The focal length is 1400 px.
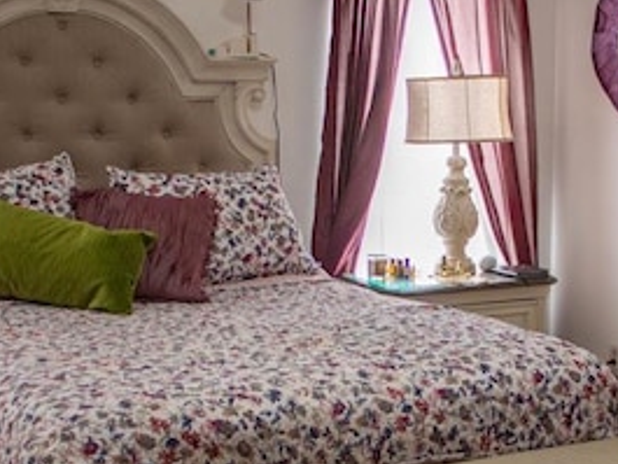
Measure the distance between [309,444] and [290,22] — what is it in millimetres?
2479

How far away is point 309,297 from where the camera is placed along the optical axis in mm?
4130

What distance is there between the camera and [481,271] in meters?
5.28

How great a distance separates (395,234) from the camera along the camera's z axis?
543 cm

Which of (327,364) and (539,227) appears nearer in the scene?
(327,364)

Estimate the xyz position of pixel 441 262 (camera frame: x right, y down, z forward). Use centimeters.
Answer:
(50, 11, 523)

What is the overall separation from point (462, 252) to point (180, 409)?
2.54 meters

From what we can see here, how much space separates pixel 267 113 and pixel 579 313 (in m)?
1.56

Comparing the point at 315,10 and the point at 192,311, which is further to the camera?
the point at 315,10

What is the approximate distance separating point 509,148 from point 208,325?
2134 mm

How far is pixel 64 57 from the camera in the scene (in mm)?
4625

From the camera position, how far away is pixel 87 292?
3.91 m

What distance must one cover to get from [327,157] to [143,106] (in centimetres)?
72

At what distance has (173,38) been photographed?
478cm

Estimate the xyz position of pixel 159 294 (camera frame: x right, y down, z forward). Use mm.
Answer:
(-433, 185, 4092)

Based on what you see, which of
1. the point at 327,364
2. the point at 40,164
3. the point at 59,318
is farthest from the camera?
the point at 40,164

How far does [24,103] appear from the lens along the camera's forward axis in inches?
181

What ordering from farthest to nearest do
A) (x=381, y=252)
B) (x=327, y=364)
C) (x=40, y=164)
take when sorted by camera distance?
1. (x=381, y=252)
2. (x=40, y=164)
3. (x=327, y=364)

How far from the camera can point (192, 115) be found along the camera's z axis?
15.9ft

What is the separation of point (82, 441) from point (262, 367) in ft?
1.80

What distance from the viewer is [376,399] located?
3027 mm

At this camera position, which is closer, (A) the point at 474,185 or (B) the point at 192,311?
(B) the point at 192,311

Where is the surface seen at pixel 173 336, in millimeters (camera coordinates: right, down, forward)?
(-337, 263, 3509)
